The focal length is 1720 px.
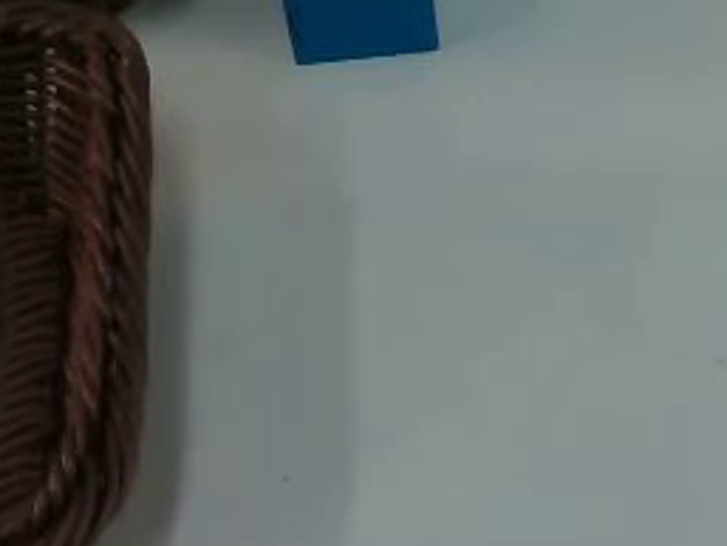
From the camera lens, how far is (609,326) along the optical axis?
492mm

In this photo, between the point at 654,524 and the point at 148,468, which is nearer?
the point at 654,524

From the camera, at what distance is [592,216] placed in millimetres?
521

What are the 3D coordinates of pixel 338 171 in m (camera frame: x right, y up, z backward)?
(-0.008, 0.032, -0.546)

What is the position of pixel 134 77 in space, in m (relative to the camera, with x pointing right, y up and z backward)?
(-0.063, 0.054, -0.488)

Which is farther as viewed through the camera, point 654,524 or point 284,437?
point 284,437

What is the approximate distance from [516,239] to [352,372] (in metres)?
0.068

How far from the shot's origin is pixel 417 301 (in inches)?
19.97

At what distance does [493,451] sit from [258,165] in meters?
0.137

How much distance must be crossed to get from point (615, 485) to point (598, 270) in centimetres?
7.7

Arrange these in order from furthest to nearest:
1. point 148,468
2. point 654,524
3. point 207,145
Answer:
1. point 207,145
2. point 148,468
3. point 654,524

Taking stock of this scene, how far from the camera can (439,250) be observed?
52.0 centimetres

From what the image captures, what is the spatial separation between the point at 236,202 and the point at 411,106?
67mm

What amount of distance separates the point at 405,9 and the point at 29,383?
0.576ft

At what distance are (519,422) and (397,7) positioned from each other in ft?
0.525

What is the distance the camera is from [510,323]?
19.58 inches

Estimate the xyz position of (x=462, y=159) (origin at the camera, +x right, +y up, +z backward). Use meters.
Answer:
(0.031, 0.036, -0.544)

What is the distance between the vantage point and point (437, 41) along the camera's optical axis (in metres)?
0.578

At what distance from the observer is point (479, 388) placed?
1.583 ft

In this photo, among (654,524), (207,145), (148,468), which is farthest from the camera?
(207,145)

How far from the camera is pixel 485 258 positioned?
1.689 ft

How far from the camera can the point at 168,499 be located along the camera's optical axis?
47.2 centimetres
